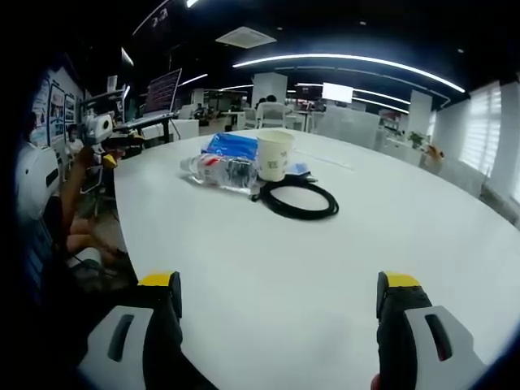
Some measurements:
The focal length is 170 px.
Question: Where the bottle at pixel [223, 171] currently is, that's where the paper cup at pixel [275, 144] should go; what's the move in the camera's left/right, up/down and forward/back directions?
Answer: left: 0.096 m, down: 0.041 m and forward: 0.025 m

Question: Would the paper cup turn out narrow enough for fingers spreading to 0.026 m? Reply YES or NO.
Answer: NO

